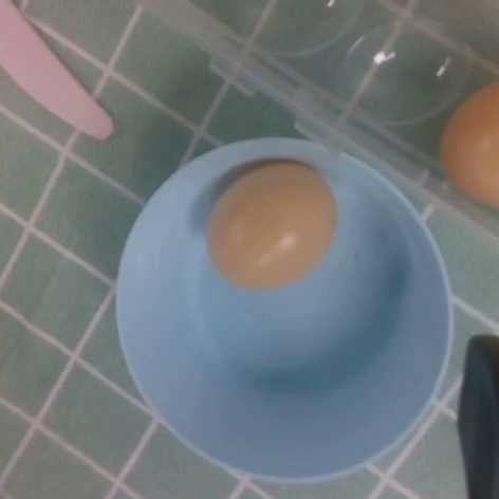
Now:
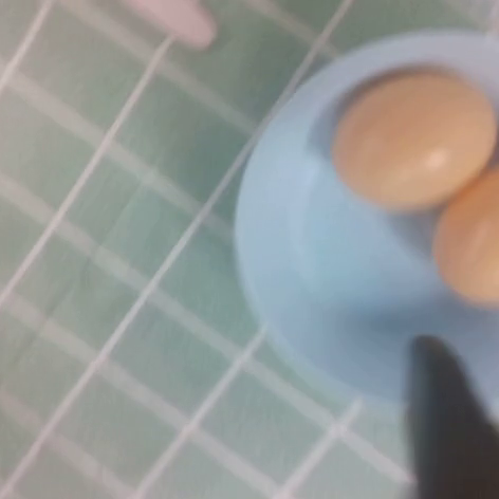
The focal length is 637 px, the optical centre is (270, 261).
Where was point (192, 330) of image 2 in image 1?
[113, 395]
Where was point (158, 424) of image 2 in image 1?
[90, 482]
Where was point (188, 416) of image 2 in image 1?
[115, 474]
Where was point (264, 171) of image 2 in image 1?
[141, 258]
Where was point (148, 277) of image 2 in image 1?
[71, 348]
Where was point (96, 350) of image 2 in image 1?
[33, 417]
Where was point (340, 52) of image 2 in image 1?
[219, 140]
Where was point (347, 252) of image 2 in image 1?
[240, 319]
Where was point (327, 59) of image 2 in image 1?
[208, 147]
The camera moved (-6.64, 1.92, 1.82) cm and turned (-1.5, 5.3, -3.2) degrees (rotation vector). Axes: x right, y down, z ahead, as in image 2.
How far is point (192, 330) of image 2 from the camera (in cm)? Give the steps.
Same point in image 1: (113, 395)
Lens distortion: small
Corrected for the turn = (113, 395) rotated by (1.5, -5.3, 3.2) degrees = (43, 370)
Disparity in x = 43 - 192 = -149 px
Pixels from centre = 43 - 270 = -227 px
Depth = (focal length * move right - pixels from centre * move ahead) / disparity = (637 * (-6.64) - (-227) * 1.82) / (-149) = (-4229.68 - (-413.14)) / (-149) = -3816.54 / (-149) = 25.6 cm
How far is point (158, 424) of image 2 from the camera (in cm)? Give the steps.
Same point in image 1: (90, 482)
Lens distortion: small
Corrected for the turn = (90, 482) rotated by (1.5, -5.3, 3.2) degrees = (14, 458)
Disparity in x = 14 - 158 = -144 px
Pixels from centre = 14 - 270 = -256 px
Depth = (focal length * move right - pixels from centre * move ahead) / disparity = (637 * (-6.64) - (-256) * 1.82) / (-144) = (-4229.68 - (-465.92)) / (-144) = -3763.76 / (-144) = 26.1 cm
